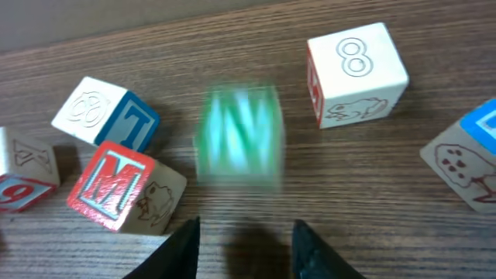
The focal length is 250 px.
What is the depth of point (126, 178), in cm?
9.7
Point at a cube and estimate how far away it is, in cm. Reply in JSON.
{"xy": [357, 74], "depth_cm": 9.3}
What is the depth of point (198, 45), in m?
0.16
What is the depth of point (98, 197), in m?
0.10
